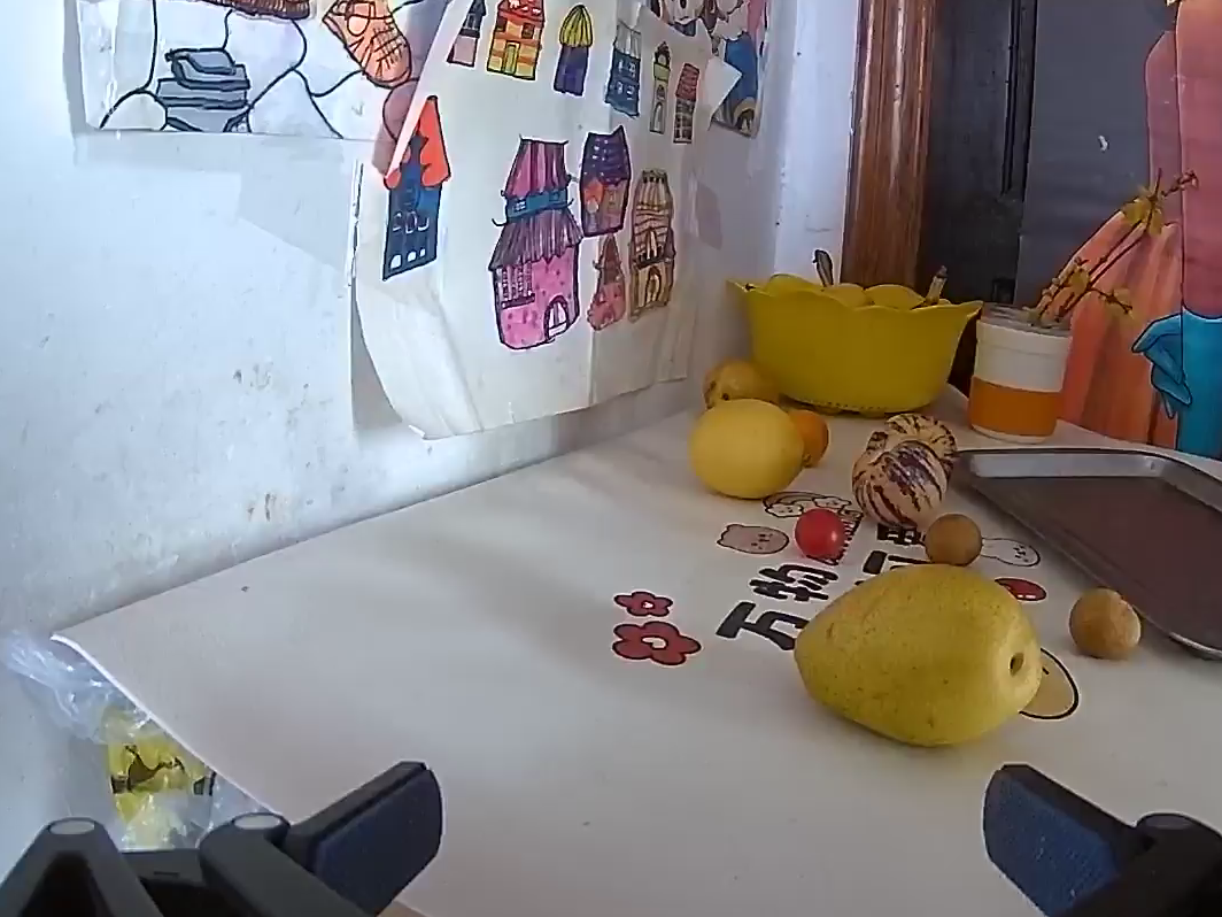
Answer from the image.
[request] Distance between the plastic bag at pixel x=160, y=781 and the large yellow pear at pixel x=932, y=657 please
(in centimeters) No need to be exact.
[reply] 23
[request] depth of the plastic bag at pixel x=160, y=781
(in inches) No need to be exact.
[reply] 8
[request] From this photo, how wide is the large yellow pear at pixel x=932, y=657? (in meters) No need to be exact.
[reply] 0.06
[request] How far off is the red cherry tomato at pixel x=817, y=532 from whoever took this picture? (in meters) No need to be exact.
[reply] 0.38
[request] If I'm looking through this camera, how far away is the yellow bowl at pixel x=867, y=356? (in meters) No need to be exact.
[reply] 0.63
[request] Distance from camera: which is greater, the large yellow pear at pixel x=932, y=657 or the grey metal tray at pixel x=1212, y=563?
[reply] grey metal tray
